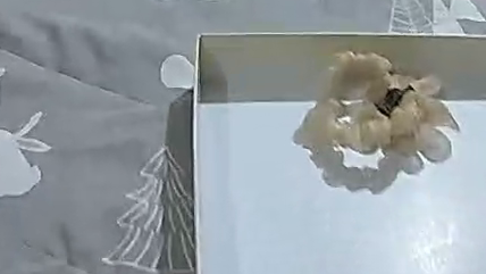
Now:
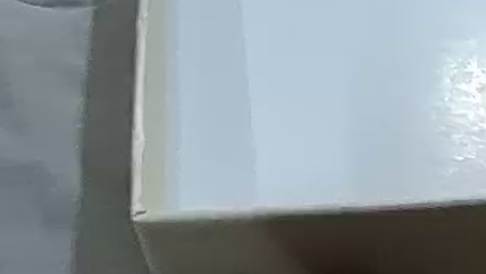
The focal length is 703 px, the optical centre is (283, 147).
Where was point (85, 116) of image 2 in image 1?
out of view
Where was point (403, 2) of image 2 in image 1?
out of view
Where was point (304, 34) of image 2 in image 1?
out of view
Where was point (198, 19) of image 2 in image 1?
out of view
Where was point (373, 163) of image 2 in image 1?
out of view
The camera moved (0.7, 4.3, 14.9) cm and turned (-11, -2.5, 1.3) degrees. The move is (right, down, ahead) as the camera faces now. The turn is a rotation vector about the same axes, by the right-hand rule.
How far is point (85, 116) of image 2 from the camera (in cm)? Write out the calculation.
Same point in image 1: out of view, so can't triangulate
Depth by eye ~ 15.4 cm
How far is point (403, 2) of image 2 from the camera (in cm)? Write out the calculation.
Same point in image 1: out of view, so can't triangulate
Depth by eye ~ 17.7 cm
